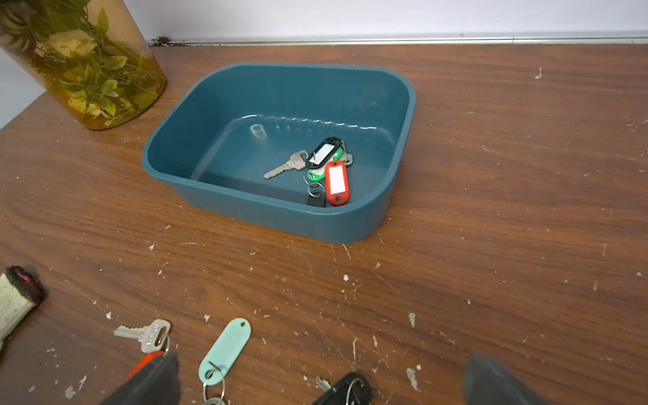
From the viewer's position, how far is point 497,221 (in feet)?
0.901

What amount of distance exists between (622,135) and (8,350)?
61.1 centimetres

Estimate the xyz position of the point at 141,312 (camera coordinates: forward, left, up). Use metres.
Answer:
(0.281, 0.171, -0.096)

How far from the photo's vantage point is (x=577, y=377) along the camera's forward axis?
0.672 ft

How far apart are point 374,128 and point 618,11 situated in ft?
1.022

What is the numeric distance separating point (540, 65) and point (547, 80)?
30 mm

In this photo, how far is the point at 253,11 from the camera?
1.656 feet

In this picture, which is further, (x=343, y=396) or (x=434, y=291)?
(x=434, y=291)

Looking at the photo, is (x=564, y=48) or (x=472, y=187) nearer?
(x=472, y=187)

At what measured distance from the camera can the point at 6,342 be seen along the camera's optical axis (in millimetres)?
287

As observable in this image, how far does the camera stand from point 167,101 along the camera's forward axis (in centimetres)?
49.5

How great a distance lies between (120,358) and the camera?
0.847 ft

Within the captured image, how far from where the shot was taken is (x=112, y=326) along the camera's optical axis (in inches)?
10.92

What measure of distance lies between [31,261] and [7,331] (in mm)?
85

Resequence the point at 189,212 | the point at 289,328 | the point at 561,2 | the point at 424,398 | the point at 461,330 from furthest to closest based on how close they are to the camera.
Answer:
the point at 561,2 > the point at 189,212 > the point at 289,328 > the point at 461,330 > the point at 424,398

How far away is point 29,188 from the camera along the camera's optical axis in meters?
0.431

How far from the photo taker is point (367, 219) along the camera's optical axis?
0.247 meters

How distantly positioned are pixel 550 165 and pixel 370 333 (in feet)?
0.727

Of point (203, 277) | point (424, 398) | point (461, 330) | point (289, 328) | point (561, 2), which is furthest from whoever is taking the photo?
point (561, 2)

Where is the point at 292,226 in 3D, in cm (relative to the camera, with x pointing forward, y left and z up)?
(27.5, 2.8, -2.0)

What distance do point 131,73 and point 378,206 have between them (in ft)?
1.402

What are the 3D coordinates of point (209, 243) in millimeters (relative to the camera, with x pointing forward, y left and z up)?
(313, 118, -39)

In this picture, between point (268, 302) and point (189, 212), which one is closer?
point (268, 302)
